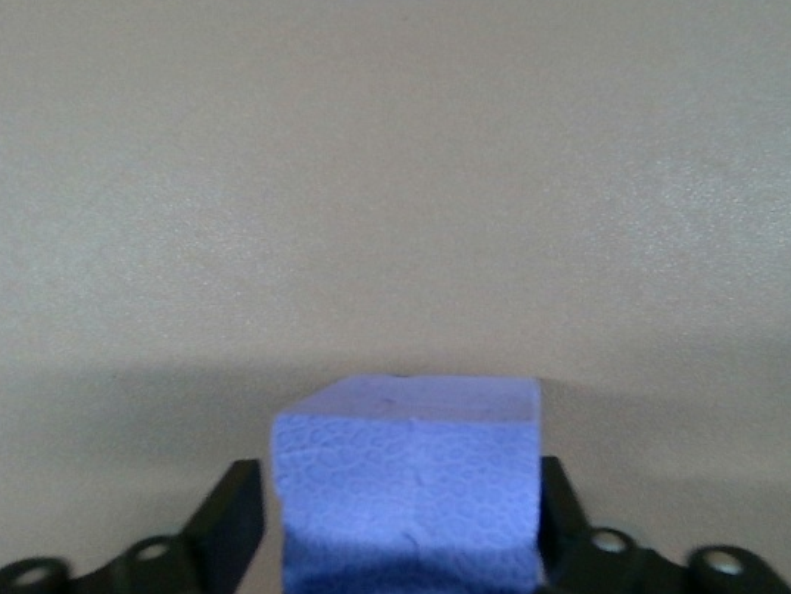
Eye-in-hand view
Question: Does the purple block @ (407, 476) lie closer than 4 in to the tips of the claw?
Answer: yep

